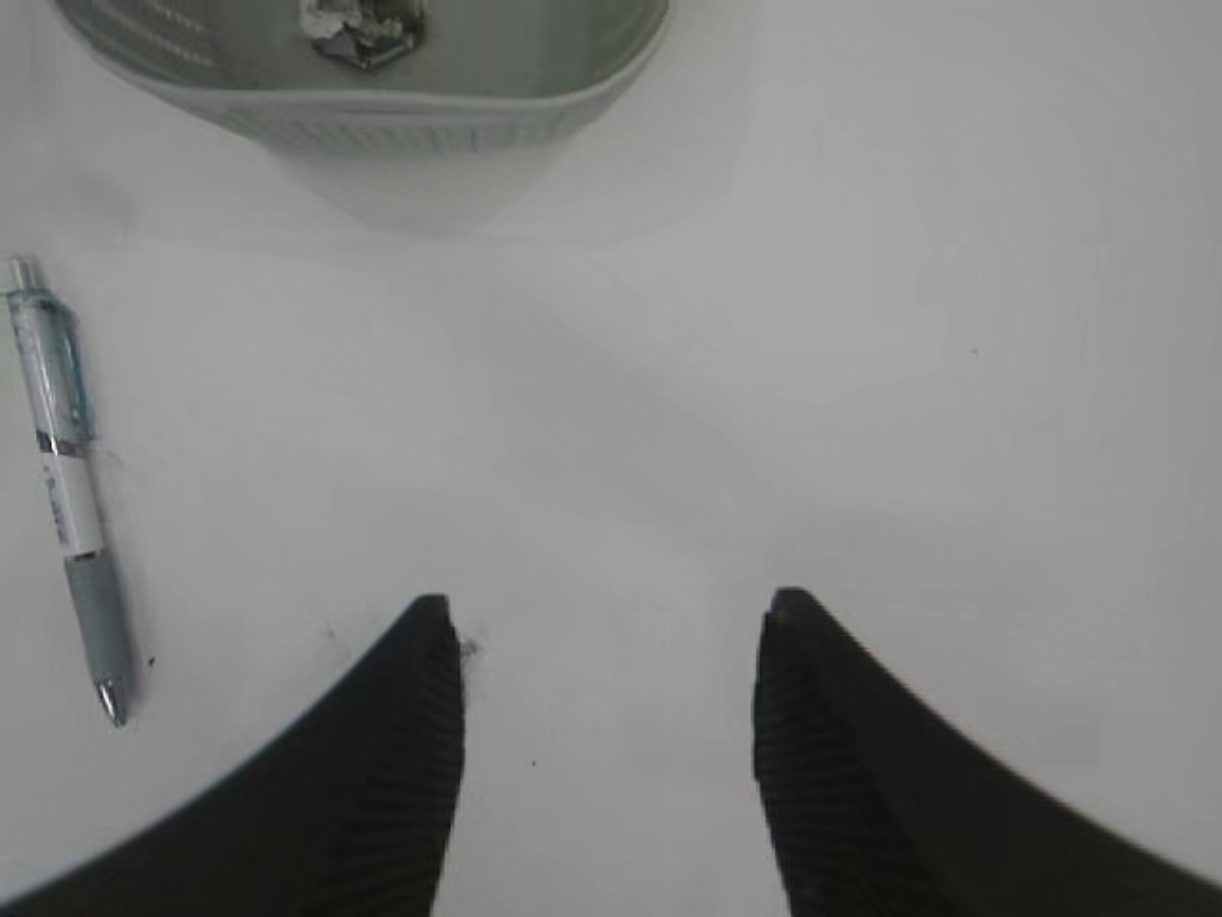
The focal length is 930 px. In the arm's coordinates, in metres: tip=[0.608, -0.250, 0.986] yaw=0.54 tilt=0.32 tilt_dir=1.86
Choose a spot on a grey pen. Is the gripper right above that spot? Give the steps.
Grey pen: pixel (44, 325)
Where the gripper would land: (546, 431)
Error right in the picture ≈ -0.155 m
Error up in the picture ≈ 0.037 m
Picture right, in the arm's axes = (cos(yaw), sin(yaw)) = (cos(0.54), sin(0.54)) = (0.858, 0.514)
Picture up, in the arm's axes = (-sin(yaw), cos(yaw)) = (-0.514, 0.858)
Move = error right × picture right + error up × picture up = -0.155 × (0.858, 0.514) + 0.037 × (-0.514, 0.858) = (-0.152, -0.048) m
Goal = tip + move = (0.608, -0.250) + (-0.152, -0.048) = (0.456, -0.298) m
Length of the move = √((-0.152)² + (-0.048)²) = 0.159 m
Lined up (within 0.02 m)? 0.159 ≥ 0.02, so no
